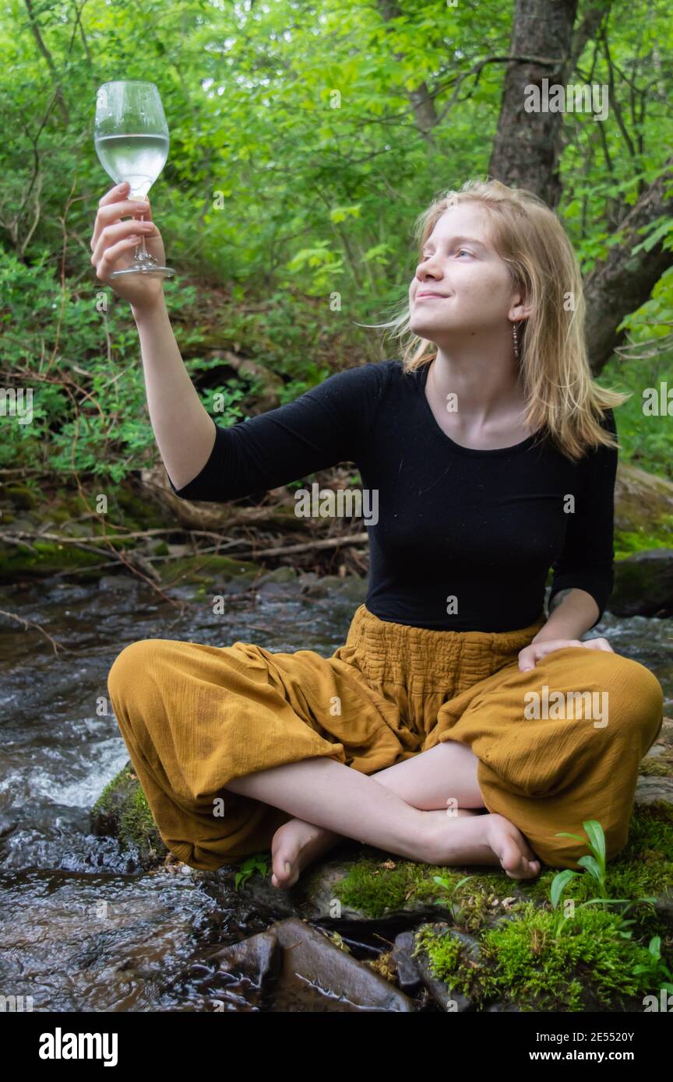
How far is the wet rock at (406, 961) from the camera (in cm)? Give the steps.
Endpoints: (401, 932), (410, 992)
Physical size ≈ 12.9 cm
Size in pixels = √((410 − 401)² + (992 − 932)²) = 61 px
Focal length ≈ 920 px
Distance = focal length × physical size / size in pixels = 920 × 12.9 / 61 = 194.6 cm
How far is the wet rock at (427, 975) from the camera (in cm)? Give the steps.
Endpoints: (446, 926), (447, 1012)
Physical size ≈ 17.6 cm
Size in pixels = √((447 − 446)² + (1012 − 926)²) = 86 px
Distance = focal length × physical size / size in pixels = 920 × 17.6 / 86 = 188.3 cm
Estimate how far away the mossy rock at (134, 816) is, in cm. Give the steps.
Endpoints: (123, 768), (163, 867)
Physical size ≈ 31.8 cm
Size in pixels = √((163 − 123)² + (867 − 768)²) = 107 px
Distance = focal length × physical size / size in pixels = 920 × 31.8 / 107 = 273.4 cm
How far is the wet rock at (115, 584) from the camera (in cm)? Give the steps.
Endpoints: (98, 584), (137, 583)
Physical size ≈ 24.7 cm
Size in pixels = √((137 − 98)² + (584 − 583)²) = 39 px
Distance = focal length × physical size / size in pixels = 920 × 24.7 / 39 = 582.7 cm
